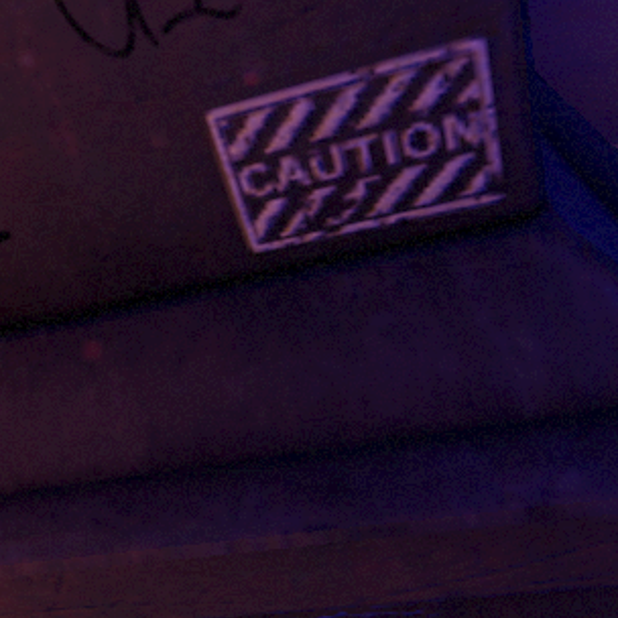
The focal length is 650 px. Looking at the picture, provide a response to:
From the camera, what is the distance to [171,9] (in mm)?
1842

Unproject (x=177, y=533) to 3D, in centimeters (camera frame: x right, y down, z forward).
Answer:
(-49, 78, 245)

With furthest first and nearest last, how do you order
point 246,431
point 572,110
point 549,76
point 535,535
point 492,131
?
point 549,76
point 572,110
point 246,431
point 535,535
point 492,131

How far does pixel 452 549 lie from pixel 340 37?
5.53ft

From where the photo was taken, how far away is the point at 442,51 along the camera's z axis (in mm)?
2014

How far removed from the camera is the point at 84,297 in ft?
8.40

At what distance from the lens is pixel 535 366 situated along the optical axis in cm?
244

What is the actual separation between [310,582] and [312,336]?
845 millimetres

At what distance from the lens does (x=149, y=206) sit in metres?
2.30

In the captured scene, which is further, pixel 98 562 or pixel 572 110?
pixel 572 110

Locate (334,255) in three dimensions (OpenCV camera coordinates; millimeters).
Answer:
(77, -218, 2516)

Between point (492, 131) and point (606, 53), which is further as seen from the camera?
point (606, 53)

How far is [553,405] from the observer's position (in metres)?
2.44

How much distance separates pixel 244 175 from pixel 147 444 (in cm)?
112

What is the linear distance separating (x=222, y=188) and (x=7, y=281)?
99 centimetres

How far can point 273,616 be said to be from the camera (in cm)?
325

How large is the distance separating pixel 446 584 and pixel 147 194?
1.68 metres

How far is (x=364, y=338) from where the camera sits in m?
2.50

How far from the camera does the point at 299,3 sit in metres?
1.87

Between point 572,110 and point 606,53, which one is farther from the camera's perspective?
point 606,53

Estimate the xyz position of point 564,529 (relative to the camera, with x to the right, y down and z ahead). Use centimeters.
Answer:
(74, 64, 234)

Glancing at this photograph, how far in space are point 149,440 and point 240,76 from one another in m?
1.44

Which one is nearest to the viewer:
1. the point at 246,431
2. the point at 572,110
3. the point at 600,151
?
the point at 246,431
